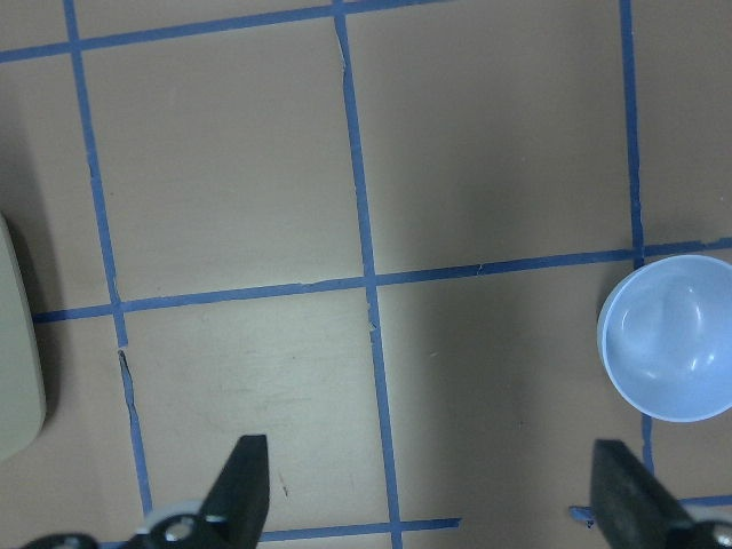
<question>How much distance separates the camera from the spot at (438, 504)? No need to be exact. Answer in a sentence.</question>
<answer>The range from the camera to the spot at (438, 504) is 511 mm.</answer>
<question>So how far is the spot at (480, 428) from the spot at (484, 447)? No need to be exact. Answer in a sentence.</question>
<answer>The straight-line distance between the spot at (480, 428) and the spot at (484, 447) is 19 mm.</answer>
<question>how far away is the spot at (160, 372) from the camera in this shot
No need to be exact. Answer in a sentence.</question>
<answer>Judging by eye, the spot at (160, 372) is 509 mm from the camera.</answer>
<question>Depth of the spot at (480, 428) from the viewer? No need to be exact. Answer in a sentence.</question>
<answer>The camera is separated from the spot at (480, 428) by 500 mm.</answer>
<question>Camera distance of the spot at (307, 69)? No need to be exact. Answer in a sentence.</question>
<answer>From the lens, the spot at (307, 69) is about 471 mm away.</answer>
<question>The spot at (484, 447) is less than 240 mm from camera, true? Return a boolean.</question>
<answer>False</answer>
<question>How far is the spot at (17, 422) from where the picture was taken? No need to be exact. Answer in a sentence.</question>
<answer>The camera sees the spot at (17, 422) at a depth of 471 mm.</answer>
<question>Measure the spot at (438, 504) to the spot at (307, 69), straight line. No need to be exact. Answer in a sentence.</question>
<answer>In the real scene, the spot at (438, 504) and the spot at (307, 69) are separated by 424 mm, point to point.</answer>
